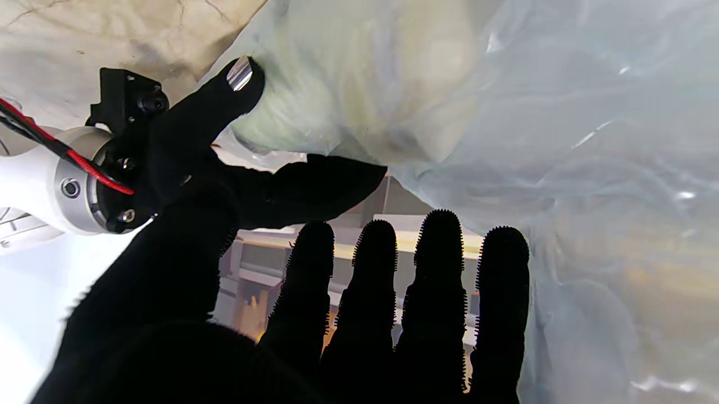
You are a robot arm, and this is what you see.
Operator: need distance the point at (404,194) to the point at (236,317)
[m]
Robot: Just about 0.636 meters.
Operator: what depth is the point at (155,34) at
[m]
Robot: Somewhere near 0.212 meters.
Operator: What's the depth to the point at (236,317) in m?
Robot: Estimated at 0.906 meters.
Operator: So how far is the point at (80,76) from the point at (238,280) in m?
Robot: Straight line: 0.745 meters.
Operator: What's the depth of the point at (404,194) in this frame in m?
Robot: About 0.610 meters.
Operator: Tell me whether the point at (80,76) is closer to the camera than the point at (238,280). Answer yes or no.
Robot: yes
Operator: What's the distance to the point at (63,123) from the camera position in m?
Robot: 0.419 meters.
